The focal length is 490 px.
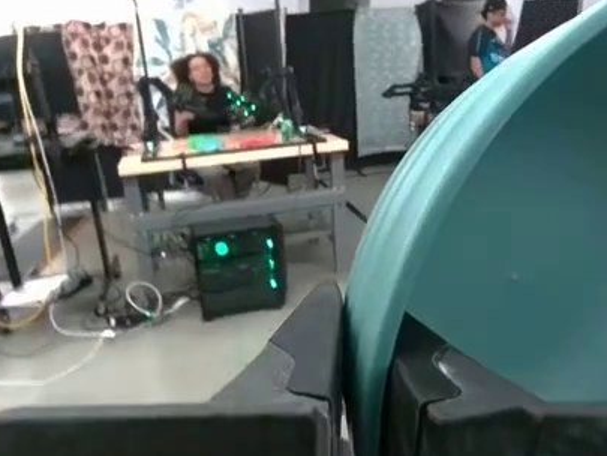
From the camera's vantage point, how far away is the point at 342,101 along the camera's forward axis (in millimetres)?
4511

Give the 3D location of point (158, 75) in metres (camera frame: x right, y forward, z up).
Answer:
(-1.067, 3.527, 1.116)

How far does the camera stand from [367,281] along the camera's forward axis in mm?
86

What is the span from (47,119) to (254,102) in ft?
4.467

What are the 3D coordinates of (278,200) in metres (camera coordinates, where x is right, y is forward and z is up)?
(-0.144, 2.738, 0.156)

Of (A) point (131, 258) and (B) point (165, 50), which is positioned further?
(B) point (165, 50)

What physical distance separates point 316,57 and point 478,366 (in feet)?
15.094

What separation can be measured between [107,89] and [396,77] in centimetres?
255.8

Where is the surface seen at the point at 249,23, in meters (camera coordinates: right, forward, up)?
(-0.398, 3.548, 1.510)

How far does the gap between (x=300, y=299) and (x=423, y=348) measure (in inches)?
103.67

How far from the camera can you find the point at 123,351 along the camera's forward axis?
233.2cm

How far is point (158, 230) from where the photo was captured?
103.56 inches

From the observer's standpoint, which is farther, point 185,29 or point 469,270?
point 185,29

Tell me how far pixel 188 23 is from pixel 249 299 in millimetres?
2174

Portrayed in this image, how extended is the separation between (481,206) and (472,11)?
408.4 cm

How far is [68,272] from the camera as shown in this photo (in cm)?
296.1

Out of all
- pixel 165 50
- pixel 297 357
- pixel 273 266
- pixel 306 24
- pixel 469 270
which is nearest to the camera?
pixel 297 357

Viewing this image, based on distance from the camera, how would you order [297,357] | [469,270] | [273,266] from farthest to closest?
1. [273,266]
2. [469,270]
3. [297,357]

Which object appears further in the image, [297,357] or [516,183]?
[516,183]

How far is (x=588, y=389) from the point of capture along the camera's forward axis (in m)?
0.139

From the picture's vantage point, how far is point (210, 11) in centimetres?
353.4

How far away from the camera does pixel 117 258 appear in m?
3.039

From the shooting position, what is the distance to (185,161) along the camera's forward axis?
2.506m
